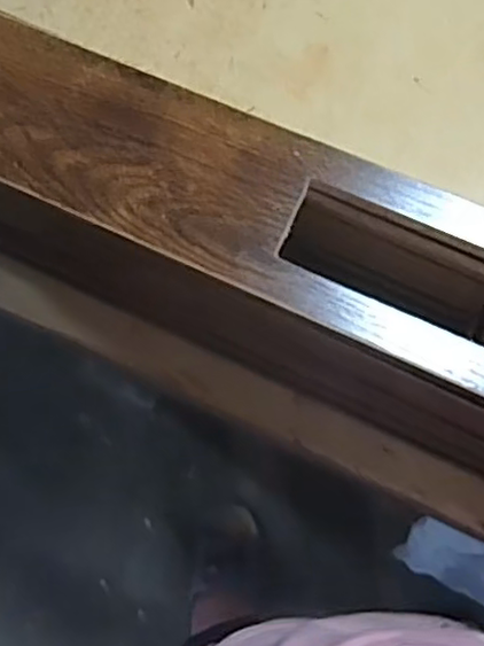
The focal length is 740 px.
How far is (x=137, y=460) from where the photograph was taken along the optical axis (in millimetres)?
1342

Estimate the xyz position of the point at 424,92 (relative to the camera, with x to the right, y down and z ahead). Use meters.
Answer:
(0.149, -0.188, 0.577)

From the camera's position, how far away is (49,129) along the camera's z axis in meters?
0.366

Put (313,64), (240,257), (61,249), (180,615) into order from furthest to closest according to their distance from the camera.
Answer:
(180,615) > (313,64) > (61,249) > (240,257)

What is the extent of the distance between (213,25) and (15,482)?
1.038 metres

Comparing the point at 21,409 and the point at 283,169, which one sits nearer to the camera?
the point at 283,169

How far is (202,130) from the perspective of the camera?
361mm

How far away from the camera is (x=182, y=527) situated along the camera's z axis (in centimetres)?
132.0

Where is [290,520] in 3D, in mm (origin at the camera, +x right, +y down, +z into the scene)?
(80, 313, 1277)

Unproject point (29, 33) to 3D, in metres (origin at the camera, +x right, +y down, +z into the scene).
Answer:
(-0.116, -0.156, 0.379)

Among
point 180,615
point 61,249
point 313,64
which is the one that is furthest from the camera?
point 180,615

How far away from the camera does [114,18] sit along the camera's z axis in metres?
0.602

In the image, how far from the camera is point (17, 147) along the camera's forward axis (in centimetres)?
36.3

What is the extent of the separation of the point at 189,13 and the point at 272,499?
2.906ft

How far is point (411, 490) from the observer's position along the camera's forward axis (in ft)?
1.732

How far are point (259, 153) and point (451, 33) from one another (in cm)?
32.6

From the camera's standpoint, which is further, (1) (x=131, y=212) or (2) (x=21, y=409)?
(2) (x=21, y=409)

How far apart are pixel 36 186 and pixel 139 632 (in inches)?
43.26

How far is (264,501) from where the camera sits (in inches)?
50.99

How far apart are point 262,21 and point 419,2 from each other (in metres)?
0.138

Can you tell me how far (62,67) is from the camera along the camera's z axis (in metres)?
0.374

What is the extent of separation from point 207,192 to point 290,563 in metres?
1.018
